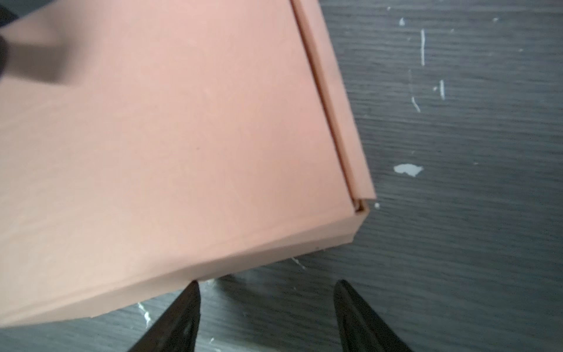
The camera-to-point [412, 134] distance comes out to 98 millimeters.
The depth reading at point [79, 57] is 77 millimeters.
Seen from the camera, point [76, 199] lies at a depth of 76 millimeters.
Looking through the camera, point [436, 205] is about 96 millimeters away.
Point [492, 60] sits 94 millimeters from the camera.
